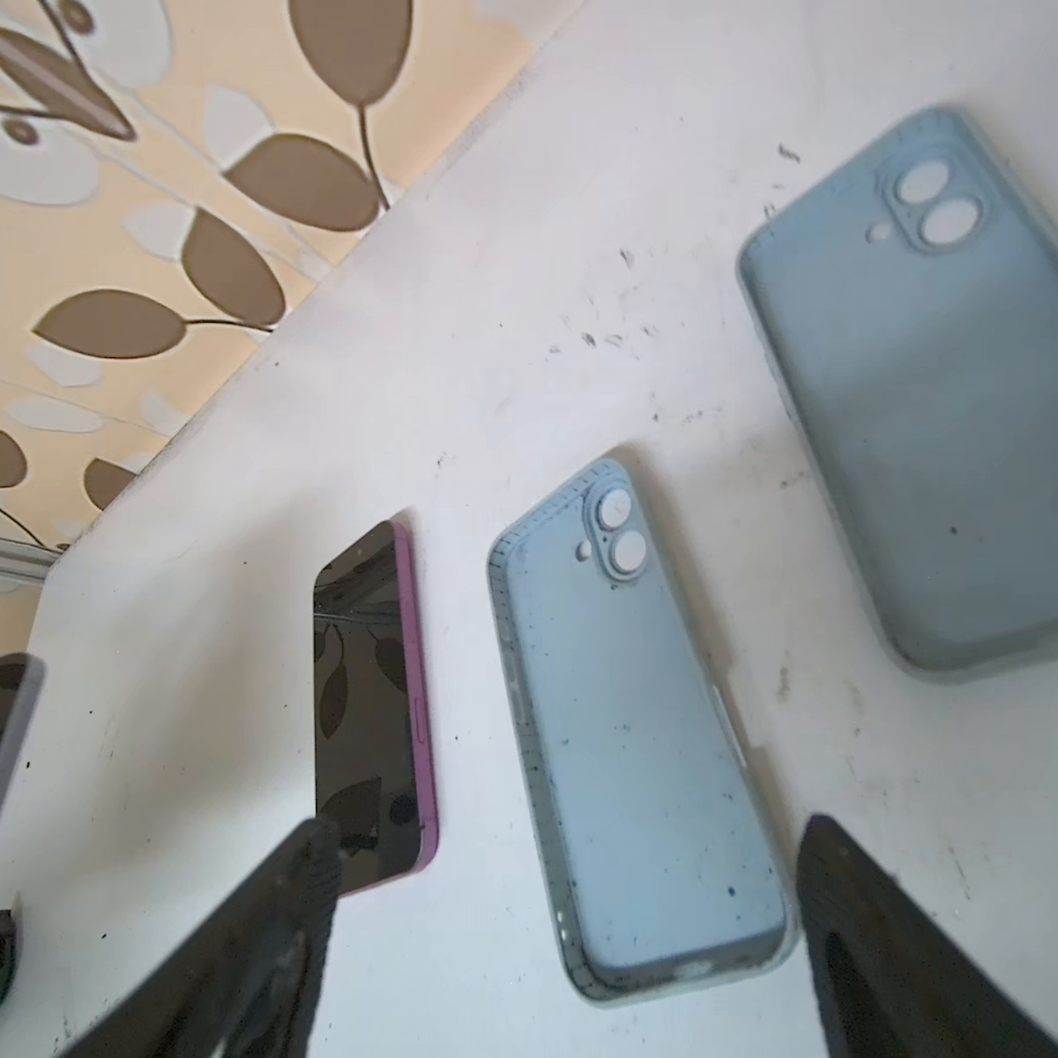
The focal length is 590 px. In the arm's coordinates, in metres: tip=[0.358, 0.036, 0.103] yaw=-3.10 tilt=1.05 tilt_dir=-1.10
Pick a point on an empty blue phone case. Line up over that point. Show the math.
Empty blue phone case: at (632, 733)
Going straight down, the gripper lands at: (753, 836)
Offset right in the picture ≈ -0.037 m
Offset up in the picture ≈ 0.028 m
Picture right, in the arm's axes = (cos(yaw), sin(yaw)) = (cos(-3.10), sin(-3.10)) = (-0.999, -0.042)
Picture up, in the arm's axes = (-sin(yaw), cos(yaw)) = (0.042, -0.999)
Move = offset right × picture right + offset up × picture up = -0.037 × (-0.999, -0.042) + 0.028 × (0.042, -0.999) = (0.038, -0.026) m
Goal = tip + move = (0.358, 0.036) + (0.038, -0.026) = (0.396, 0.010) m
Distance to move = √(0.038² + (-0.026)²) = 0.046 m
Lined up already (within 0.02 m)? 0.046 ≥ 0.02, so no
